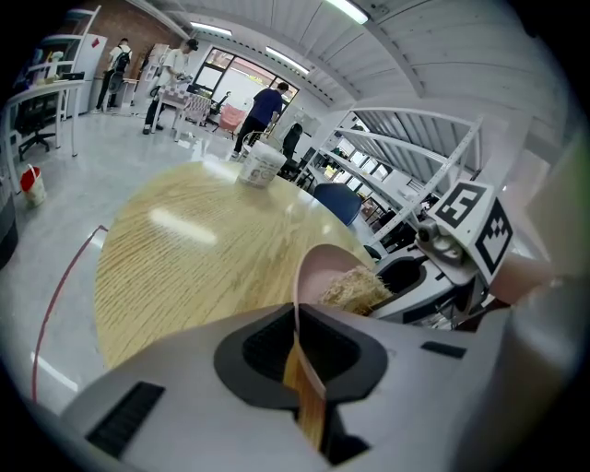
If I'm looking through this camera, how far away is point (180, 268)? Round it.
About 10 cm from the camera.
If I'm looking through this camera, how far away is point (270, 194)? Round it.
About 30 cm from the camera.
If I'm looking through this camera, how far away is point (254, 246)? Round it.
About 17 cm from the camera.
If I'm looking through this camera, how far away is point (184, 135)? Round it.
About 192 cm from the camera.
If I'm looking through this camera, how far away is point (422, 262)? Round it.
About 13 cm from the camera.
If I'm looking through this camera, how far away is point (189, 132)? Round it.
About 212 cm from the camera.
